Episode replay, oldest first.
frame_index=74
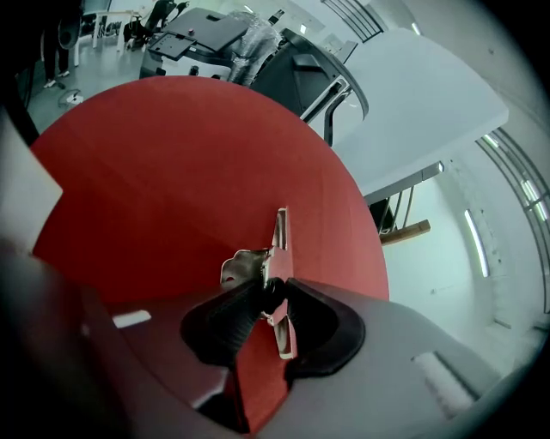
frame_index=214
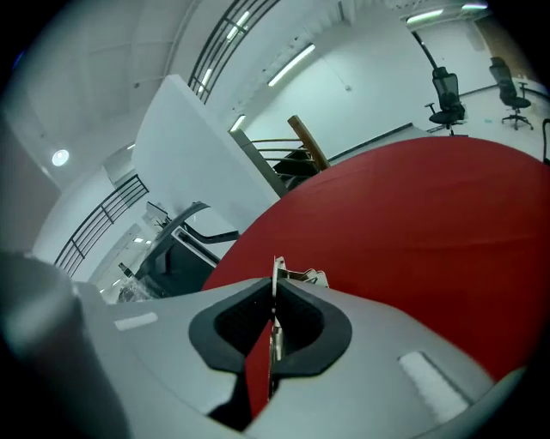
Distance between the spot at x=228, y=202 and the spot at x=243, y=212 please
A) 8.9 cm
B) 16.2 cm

B

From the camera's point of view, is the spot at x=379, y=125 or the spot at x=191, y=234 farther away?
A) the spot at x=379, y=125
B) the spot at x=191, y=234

A

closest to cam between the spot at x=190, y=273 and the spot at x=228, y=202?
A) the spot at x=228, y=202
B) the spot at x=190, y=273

B

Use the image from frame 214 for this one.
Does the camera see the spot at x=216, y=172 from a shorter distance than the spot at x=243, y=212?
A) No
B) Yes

B

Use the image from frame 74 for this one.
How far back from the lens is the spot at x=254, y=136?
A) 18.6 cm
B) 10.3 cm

A

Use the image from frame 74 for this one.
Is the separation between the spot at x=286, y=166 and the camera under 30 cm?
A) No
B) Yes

B

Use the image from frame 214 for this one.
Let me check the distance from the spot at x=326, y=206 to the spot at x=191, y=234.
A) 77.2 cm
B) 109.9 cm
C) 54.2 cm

A

